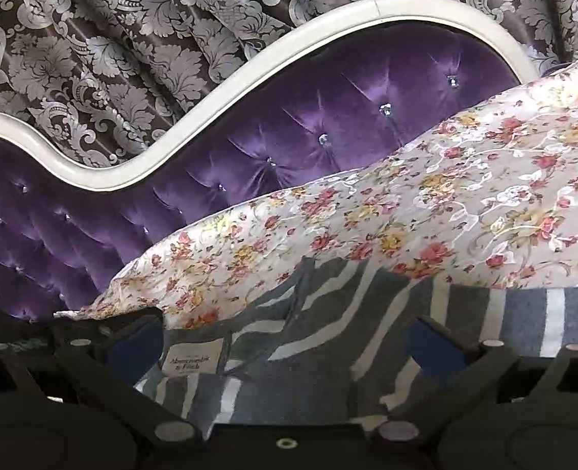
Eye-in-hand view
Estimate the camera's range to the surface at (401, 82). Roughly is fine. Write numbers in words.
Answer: Four hundred fifty-six millimetres
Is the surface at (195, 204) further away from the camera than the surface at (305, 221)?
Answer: Yes
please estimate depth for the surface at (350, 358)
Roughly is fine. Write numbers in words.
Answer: Two hundred fifty-six millimetres
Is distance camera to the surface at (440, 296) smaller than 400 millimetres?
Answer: Yes
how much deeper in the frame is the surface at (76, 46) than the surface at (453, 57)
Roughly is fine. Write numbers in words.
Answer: Seventy-six millimetres
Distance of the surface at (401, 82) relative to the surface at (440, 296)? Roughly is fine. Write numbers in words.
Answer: Three hundred twenty-three millimetres
